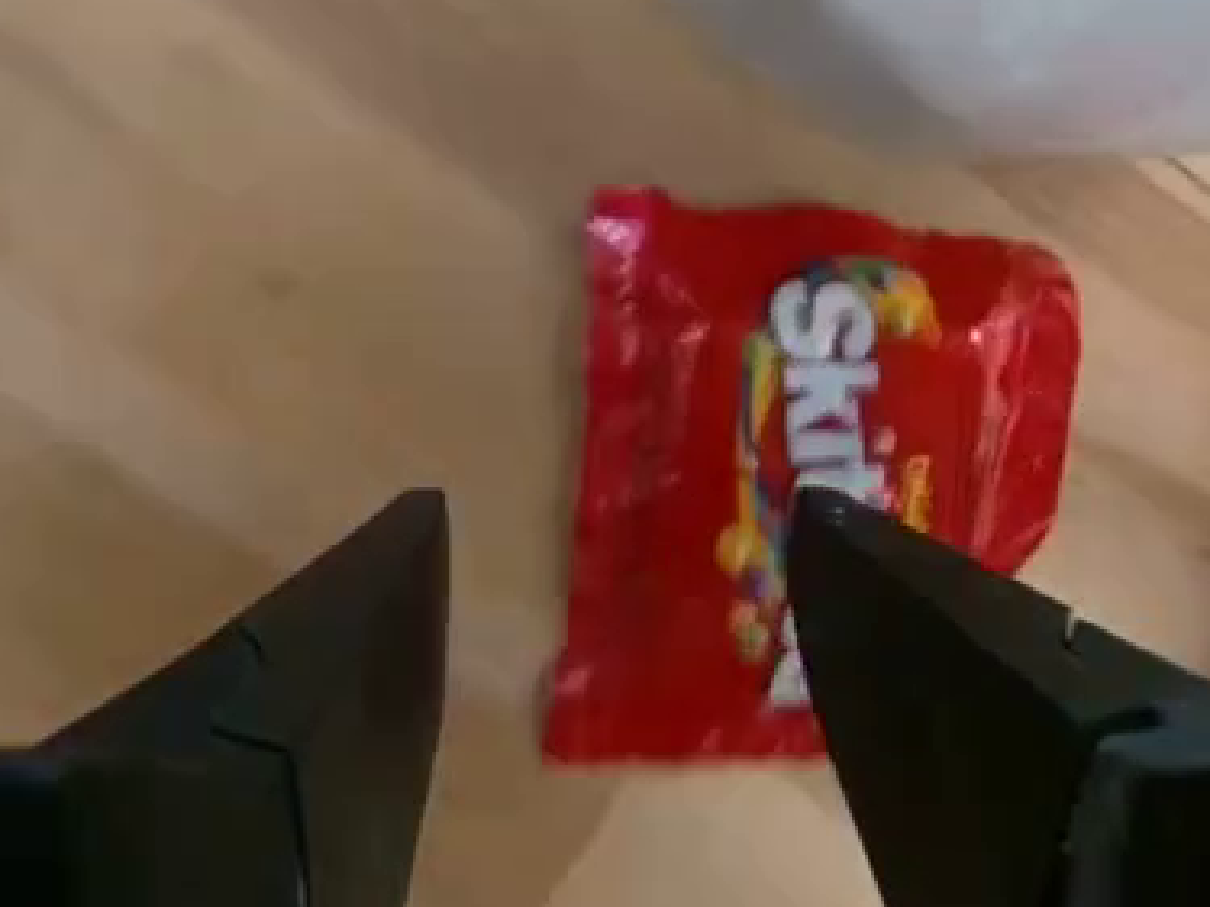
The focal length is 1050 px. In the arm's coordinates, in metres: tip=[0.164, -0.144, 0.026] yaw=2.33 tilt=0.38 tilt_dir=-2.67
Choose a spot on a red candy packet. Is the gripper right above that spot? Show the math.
Red candy packet: at (834, 350)
Where the gripper would land: (584, 486)
Gap right in the image: about 0.033 m
Gap up in the image: about 0.019 m
Image right, in the arm's axes = (cos(yaw), sin(yaw)) = (cos(2.33), sin(2.33)) = (-0.688, 0.725)
Image up, in the arm's axes = (-sin(yaw), cos(yaw)) = (-0.725, -0.688)
Move = gap right * image right + gap up * image up = 0.033 * (-0.688, 0.725) + 0.019 * (-0.725, -0.688) = (-0.036, 0.011) m
Target = tip + move = (0.164, -0.144) + (-0.036, 0.011) = (0.128, -0.133) m
Length of the move = sqrt((-0.036)^2 + 0.011^2) = 0.038 m
Lined up (within 0.02 m)? 0.038 >= 0.02, so no
